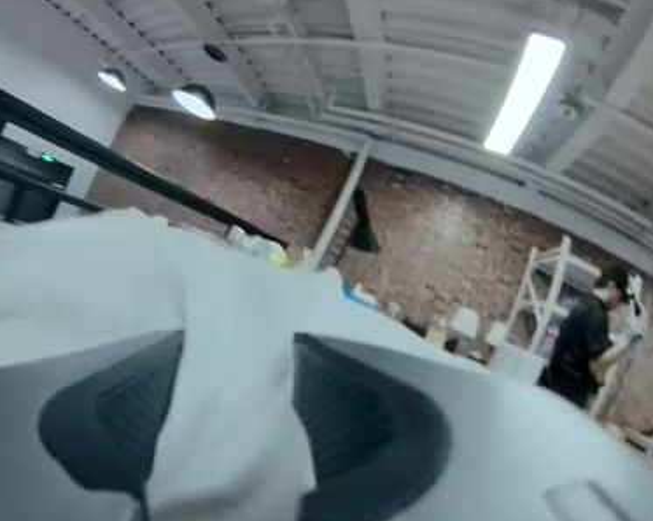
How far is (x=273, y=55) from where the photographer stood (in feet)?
8.50

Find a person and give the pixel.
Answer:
[587, 333]

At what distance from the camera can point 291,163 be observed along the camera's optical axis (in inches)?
132.79

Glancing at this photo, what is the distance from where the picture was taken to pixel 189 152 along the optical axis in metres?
3.75

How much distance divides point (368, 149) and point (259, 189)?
151.2cm

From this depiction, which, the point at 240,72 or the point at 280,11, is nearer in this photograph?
the point at 280,11

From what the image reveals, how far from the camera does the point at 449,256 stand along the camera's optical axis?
290.3 centimetres

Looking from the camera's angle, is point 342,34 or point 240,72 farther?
point 240,72

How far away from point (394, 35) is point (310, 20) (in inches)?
31.69

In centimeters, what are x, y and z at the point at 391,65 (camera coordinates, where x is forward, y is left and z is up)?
(226.3, -76.2, 187.2)

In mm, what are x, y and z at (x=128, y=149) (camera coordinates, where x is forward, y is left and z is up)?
(4138, 4076, 2274)

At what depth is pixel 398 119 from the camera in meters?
2.61

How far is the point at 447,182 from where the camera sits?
9.769ft

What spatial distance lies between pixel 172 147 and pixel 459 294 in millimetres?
4845

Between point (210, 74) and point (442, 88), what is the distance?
3.46m

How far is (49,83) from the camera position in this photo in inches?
91.53

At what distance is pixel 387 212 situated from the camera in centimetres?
307.3
